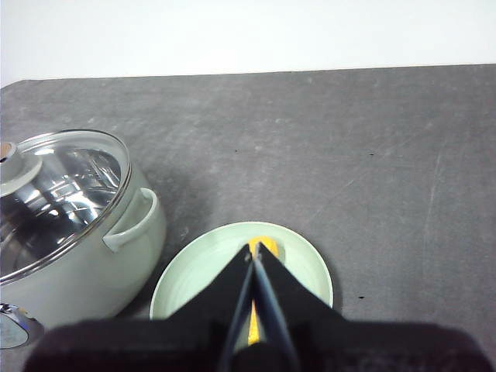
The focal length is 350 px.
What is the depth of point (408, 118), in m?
0.586
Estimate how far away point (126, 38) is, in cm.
83.3
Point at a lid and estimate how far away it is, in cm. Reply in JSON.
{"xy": [64, 177], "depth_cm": 47.6}
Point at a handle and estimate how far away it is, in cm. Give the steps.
Pixel: (114, 240)
Opposite edges: (112, 251), (154, 193)
Span in the image = √((154 - 112)² + (251 - 193)²) = 72 px
True span ≈ 7.1 cm
Distance = focal length · true span / span in the image = 350 · 7.1 / 72 = 34.5 cm
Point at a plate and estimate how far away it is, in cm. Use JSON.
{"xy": [195, 266], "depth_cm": 43.3}
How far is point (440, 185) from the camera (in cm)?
47.1
